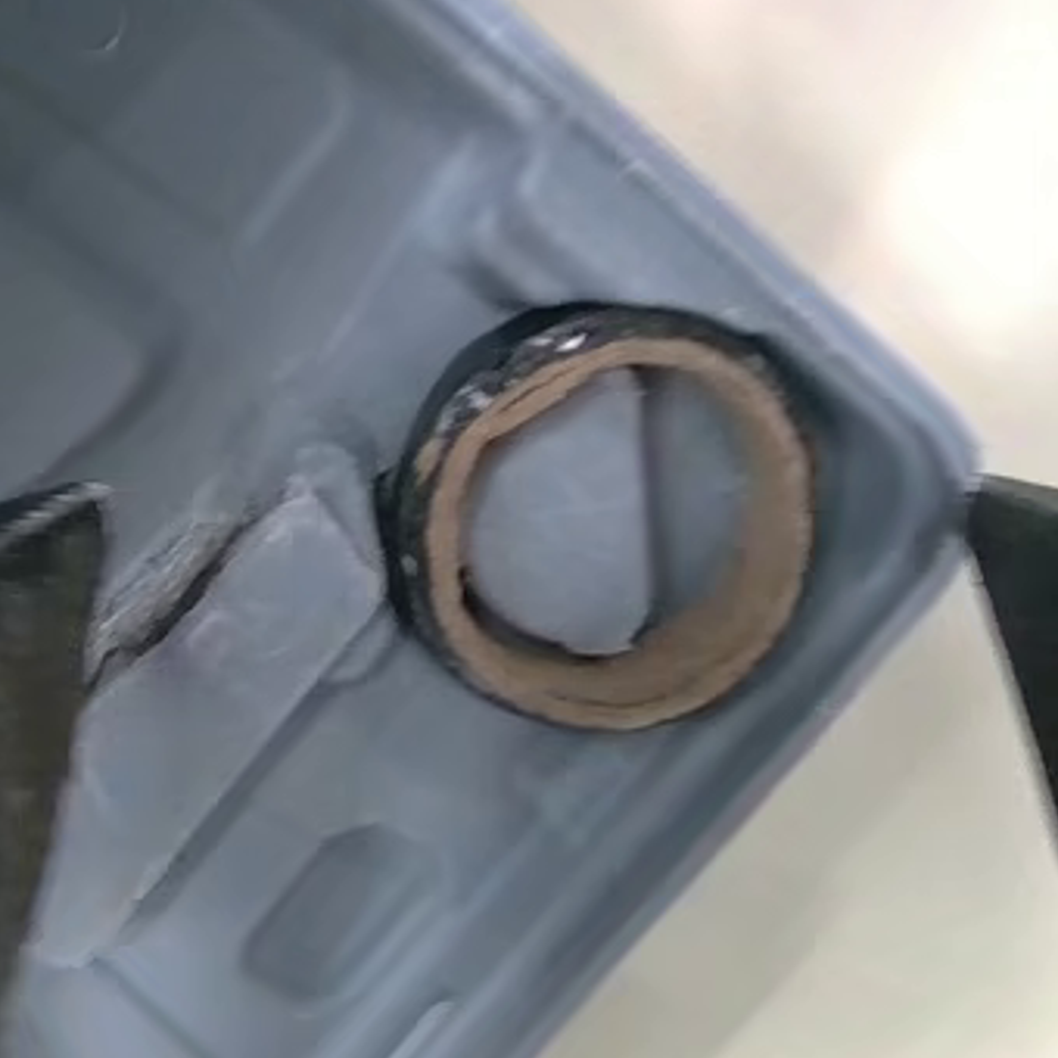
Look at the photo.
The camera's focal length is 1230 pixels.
1. Along the viewing direction, how far away is the dark tape roll?
I'd estimate 4.2 in.
2. How wide does the dark tape roll measure?
I'd say 1.6 in.
